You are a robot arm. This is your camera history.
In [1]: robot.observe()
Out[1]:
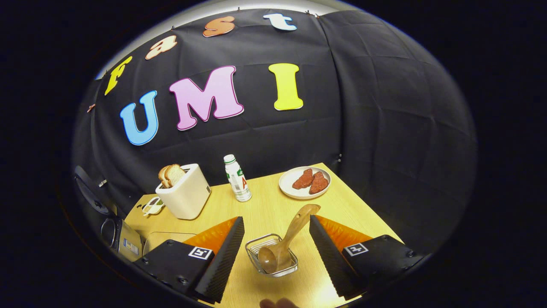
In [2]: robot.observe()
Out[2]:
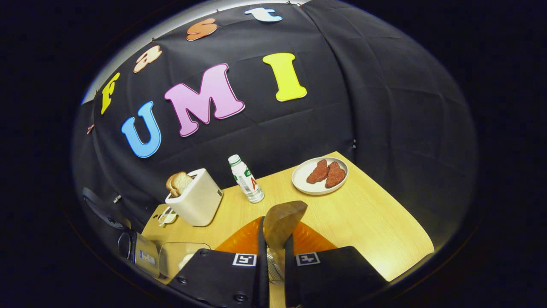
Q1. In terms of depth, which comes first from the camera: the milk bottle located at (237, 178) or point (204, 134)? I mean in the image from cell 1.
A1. The milk bottle located at (237, 178).

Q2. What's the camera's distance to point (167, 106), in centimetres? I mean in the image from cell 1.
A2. 50.1 centimetres.

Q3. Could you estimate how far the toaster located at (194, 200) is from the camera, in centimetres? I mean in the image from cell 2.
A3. 38.6 centimetres.

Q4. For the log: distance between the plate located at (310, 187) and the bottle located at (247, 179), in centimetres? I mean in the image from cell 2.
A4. 20.6 centimetres.

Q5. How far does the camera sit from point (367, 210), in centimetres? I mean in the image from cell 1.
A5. 31.6 centimetres.

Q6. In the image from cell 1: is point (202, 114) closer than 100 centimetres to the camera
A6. Yes.

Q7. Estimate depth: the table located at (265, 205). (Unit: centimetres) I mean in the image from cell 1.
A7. 45.2 centimetres.

